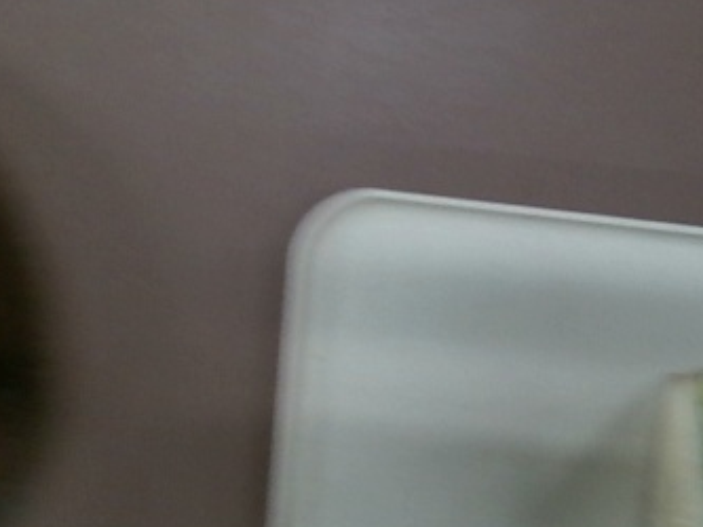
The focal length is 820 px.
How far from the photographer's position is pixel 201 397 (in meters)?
0.371

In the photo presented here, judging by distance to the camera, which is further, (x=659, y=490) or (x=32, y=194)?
(x=32, y=194)

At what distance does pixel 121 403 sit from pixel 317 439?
0.303 ft

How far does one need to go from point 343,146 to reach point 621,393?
0.157 metres

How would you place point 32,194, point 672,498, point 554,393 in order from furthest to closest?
point 32,194, point 554,393, point 672,498

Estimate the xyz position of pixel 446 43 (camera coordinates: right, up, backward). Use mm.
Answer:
(39, 89, -332)

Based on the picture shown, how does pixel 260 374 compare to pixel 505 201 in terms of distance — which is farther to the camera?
pixel 260 374

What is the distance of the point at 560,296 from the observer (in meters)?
0.339

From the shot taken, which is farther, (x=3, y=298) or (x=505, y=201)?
(x=3, y=298)

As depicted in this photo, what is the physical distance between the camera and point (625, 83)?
32.3 centimetres

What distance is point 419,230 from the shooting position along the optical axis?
344mm

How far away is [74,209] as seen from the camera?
1.202 feet

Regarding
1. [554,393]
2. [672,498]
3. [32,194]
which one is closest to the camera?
[672,498]

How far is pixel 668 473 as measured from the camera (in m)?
0.329

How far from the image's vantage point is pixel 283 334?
0.360m

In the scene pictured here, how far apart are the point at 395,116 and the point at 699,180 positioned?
0.125 m

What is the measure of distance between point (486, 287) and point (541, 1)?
117mm

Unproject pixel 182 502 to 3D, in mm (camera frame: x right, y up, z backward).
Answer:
(-78, -112, -380)

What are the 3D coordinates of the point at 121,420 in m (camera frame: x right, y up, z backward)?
(-0.106, -0.073, -0.379)

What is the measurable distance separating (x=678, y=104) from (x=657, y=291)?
0.249 feet

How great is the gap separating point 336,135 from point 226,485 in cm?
16.7

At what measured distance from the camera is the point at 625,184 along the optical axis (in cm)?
32.9

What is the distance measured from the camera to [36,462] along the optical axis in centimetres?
38.8
